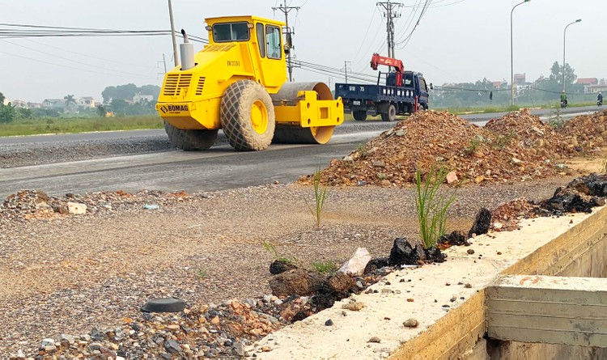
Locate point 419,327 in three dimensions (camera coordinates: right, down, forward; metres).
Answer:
(0.53, 0.67, 2.97)

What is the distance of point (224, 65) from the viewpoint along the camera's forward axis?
1552cm

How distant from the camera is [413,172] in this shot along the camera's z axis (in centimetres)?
950

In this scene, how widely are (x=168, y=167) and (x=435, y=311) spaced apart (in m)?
10.5

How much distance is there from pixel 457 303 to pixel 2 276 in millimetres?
3247

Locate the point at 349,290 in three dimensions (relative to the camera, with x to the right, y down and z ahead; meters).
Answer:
(0.26, 0.62, 3.68)

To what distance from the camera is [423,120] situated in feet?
39.0

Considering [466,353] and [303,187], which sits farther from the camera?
[303,187]

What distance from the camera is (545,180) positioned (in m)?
9.16

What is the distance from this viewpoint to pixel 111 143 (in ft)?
58.7

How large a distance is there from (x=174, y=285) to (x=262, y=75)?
13011 millimetres

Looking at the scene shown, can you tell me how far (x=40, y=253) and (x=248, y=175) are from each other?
6288mm

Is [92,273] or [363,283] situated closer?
[363,283]

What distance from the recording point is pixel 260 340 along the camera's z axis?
304cm

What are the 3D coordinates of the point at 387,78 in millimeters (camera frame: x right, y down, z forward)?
(4530, -5515, 35344)

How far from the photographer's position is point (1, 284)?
14.7 feet

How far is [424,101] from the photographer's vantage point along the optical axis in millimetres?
36031

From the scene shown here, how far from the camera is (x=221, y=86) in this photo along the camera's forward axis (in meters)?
15.5

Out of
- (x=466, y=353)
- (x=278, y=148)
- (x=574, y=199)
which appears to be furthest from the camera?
(x=278, y=148)

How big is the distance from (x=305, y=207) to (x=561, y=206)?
9.45 feet

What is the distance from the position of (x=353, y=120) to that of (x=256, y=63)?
18.6 metres

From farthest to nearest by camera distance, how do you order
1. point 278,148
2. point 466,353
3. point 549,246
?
point 278,148
point 549,246
point 466,353
